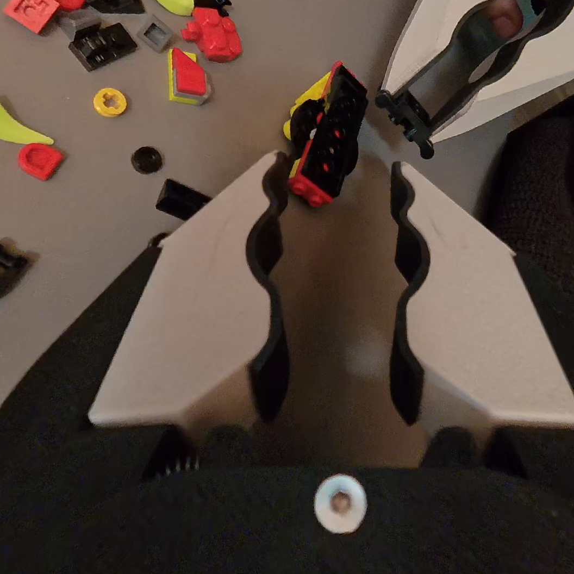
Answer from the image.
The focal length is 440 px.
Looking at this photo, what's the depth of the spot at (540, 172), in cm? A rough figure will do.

That's 24 cm.

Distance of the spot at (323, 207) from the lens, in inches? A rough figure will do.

The spot at (323, 207) sits about 7 in away.

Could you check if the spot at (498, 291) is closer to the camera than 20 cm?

yes

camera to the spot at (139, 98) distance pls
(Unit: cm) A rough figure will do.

It's roughly 13 cm from the lens.

